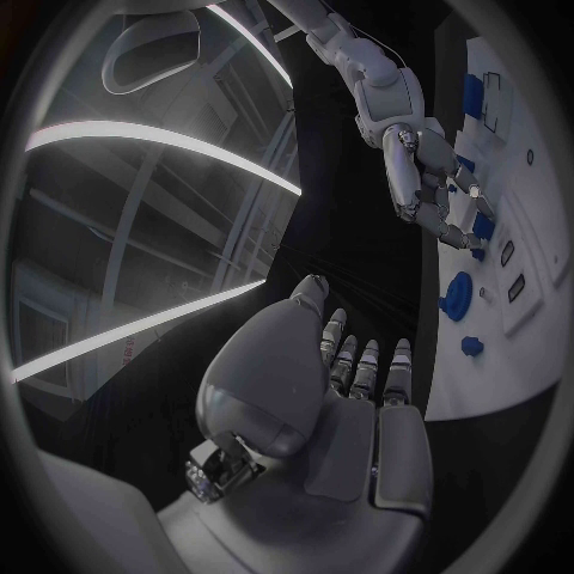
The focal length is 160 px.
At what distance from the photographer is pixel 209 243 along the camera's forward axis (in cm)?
230.2

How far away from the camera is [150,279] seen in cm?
179.1

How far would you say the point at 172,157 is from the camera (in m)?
1.57

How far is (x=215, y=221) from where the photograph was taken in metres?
2.32

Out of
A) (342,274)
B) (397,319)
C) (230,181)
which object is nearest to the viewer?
(397,319)

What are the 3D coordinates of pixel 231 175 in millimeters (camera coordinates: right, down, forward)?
(-951, -1459, 2306)

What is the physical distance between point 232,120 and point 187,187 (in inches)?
49.80

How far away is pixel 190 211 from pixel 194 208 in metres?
0.08

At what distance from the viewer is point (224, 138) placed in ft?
6.94

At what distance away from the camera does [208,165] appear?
1989 mm

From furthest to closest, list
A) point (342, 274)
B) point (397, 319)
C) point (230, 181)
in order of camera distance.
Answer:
point (230, 181)
point (342, 274)
point (397, 319)

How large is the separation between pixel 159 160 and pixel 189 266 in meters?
1.28

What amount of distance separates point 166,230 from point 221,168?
1.12 meters

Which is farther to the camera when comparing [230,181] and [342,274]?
[230,181]

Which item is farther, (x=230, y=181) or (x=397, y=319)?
(x=230, y=181)

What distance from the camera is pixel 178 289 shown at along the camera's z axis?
2.11 meters

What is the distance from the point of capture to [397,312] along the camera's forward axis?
913mm

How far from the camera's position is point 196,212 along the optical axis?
2057 mm

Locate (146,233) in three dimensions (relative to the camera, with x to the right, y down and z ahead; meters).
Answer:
(-1.886, -0.566, 1.599)

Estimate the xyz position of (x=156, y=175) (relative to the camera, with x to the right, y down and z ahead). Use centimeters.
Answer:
(-171.5, -115.2, 146.8)

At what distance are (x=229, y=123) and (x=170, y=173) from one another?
1224mm

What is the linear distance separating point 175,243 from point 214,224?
0.66 meters
